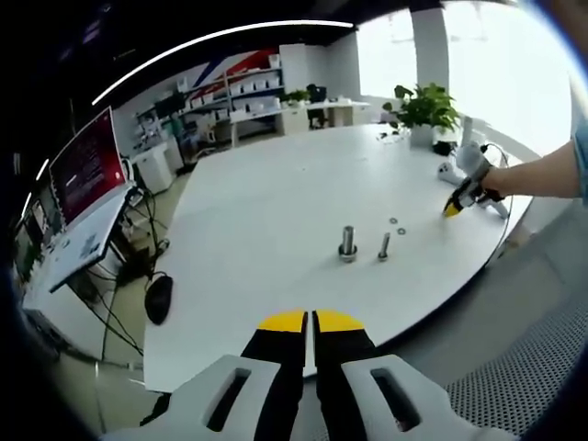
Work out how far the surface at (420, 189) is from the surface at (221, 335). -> 24.1 inches
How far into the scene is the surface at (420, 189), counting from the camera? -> 20.1 inches
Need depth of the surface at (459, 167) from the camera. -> 12.1 inches
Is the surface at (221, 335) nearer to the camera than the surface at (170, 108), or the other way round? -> the surface at (221, 335)
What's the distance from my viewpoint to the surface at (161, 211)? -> 89.1 inches
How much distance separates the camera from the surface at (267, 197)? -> 21.7 inches
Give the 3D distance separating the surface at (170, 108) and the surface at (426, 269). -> 172.0 inches
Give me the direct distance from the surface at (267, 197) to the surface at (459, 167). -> 19.8 inches
